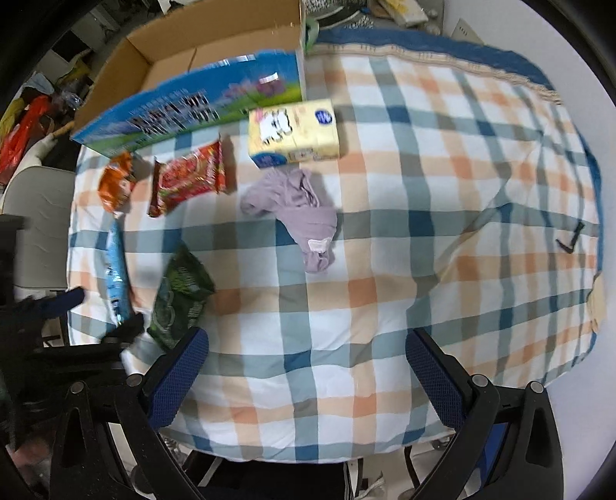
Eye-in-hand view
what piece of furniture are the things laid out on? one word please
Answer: table
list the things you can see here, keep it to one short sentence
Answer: there's an open cardboard box, a small yellow and blue box, a red packet, an orange packet, a dark green packet, a slim blue packet and a crumpled purple cloth.
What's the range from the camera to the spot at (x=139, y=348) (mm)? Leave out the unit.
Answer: 219
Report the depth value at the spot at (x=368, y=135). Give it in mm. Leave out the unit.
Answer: 234
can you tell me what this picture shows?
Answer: a gripper's two dark jaws reach in over a table with a checked cloth, where some snack packets, boxes and a piece of purple fabric are spread out.
